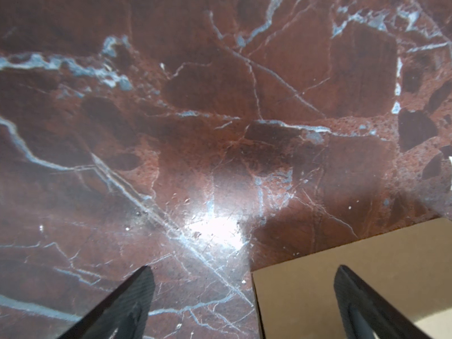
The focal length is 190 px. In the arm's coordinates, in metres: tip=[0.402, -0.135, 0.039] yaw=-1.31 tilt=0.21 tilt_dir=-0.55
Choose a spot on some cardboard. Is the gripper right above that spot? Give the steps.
Cardboard: pixel (442, 299)
Spot straight below the gripper: (235, 237)
Error right in the image ≈ 0.101 m
Error up in the image ≈ -0.013 m
Image right, in the arm's axes = (cos(yaw), sin(yaw)) = (cos(-1.31), sin(-1.31)) = (0.258, -0.966)
Image up, in the arm's axes = (-sin(yaw), cos(yaw)) = (0.966, 0.258)
Move = error right × image right + error up × image up = 0.101 × (0.258, -0.966) + (-0.013) × (0.966, 0.258) = (0.014, -0.101) m
Target = tip + move = (0.402, -0.135) + (0.014, -0.101) = (0.416, -0.236) m
Distance to move = √(0.014² + (-0.101)²) = 0.102 m
Lined up (within 0.02 m)? 0.102 ≥ 0.02, so no
